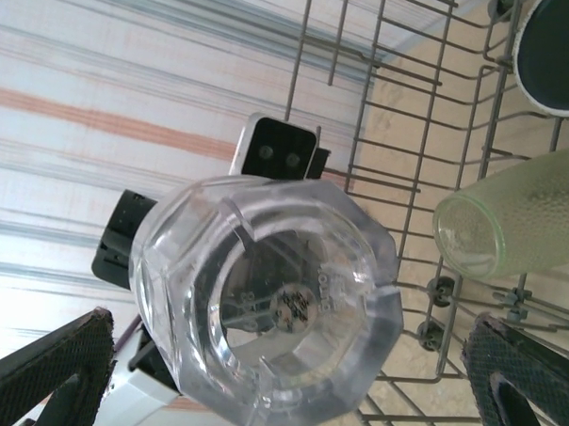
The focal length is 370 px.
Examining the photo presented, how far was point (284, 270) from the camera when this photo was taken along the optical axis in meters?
0.098

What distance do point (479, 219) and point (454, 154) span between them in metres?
0.283

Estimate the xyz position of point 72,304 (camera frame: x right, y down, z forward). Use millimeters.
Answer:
(-398, 172, 696)

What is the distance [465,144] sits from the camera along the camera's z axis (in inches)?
16.24

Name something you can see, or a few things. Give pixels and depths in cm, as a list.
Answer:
- black mug [557, 45]: 19.9 cm
- green tumbler [505, 224]: 21.3 cm

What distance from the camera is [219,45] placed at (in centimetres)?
72.4

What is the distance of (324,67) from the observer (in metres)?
0.780

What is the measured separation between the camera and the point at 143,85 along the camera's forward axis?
0.697 meters

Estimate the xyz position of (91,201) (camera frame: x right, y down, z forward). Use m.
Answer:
(-0.359, -0.021, 0.691)

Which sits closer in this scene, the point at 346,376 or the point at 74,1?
the point at 346,376

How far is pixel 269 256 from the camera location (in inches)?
3.74

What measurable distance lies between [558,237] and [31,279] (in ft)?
2.561

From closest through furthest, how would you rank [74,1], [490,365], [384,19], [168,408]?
[490,365]
[384,19]
[74,1]
[168,408]

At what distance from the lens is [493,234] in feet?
0.712

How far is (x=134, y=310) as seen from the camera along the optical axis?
728mm

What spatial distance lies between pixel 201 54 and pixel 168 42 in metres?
0.064

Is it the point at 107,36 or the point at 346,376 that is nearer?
the point at 346,376

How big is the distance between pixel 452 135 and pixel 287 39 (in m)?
0.415
